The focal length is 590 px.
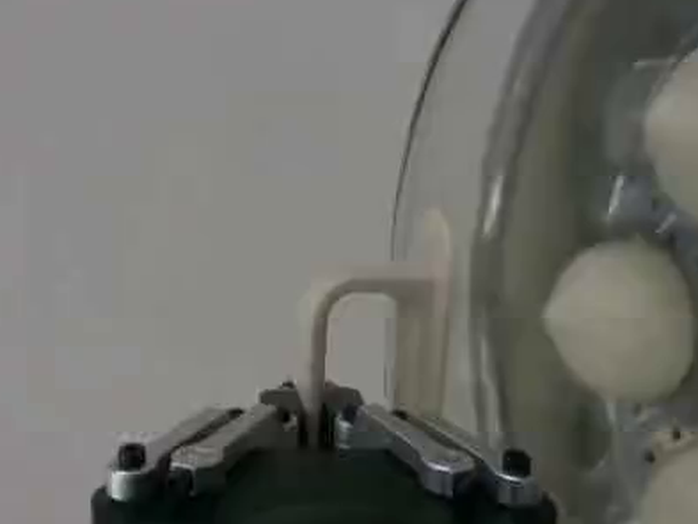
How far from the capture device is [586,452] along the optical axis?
1.052 feet

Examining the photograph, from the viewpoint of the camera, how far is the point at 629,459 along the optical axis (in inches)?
12.23

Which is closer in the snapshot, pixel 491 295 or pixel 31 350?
pixel 491 295

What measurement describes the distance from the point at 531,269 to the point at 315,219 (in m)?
0.21

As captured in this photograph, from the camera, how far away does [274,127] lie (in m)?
0.47

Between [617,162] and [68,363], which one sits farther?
[68,363]

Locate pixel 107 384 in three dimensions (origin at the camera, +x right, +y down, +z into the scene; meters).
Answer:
(-0.211, 0.107, 0.493)

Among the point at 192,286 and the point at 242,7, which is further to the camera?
the point at 192,286

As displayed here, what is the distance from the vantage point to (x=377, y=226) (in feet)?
1.66

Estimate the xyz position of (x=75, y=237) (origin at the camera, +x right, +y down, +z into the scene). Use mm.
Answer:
(-229, -21, 466)

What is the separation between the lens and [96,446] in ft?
1.64

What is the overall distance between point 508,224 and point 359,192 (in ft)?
0.61

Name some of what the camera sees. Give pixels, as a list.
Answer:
- glass lid (514,187)

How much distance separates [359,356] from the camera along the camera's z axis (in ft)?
1.73

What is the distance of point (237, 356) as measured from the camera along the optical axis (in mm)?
508

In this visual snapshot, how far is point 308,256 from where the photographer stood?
0.50 m

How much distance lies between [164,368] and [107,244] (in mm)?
119
